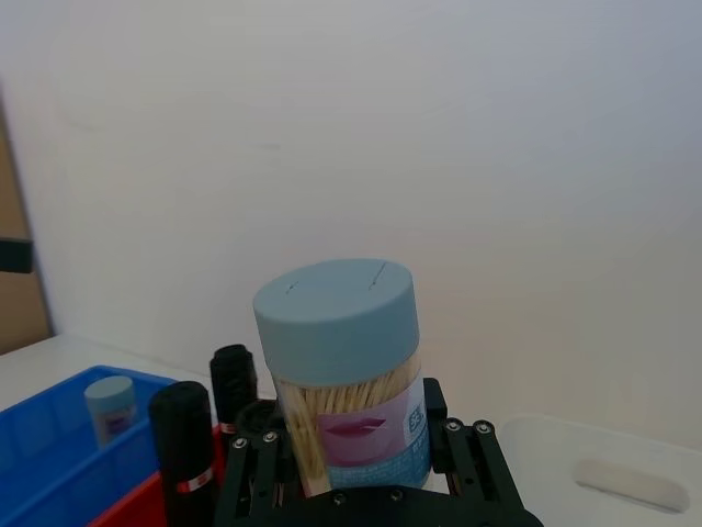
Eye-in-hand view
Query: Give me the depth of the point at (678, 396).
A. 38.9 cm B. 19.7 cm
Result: A
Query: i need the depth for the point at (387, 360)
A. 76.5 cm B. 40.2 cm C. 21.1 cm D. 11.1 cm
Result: D
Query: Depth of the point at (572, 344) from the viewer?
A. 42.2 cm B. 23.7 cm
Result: A
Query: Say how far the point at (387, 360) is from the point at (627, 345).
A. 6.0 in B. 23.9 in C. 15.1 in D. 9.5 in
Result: C
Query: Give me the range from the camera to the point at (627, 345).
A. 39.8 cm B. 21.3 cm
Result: A
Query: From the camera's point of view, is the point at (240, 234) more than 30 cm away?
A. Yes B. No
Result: A
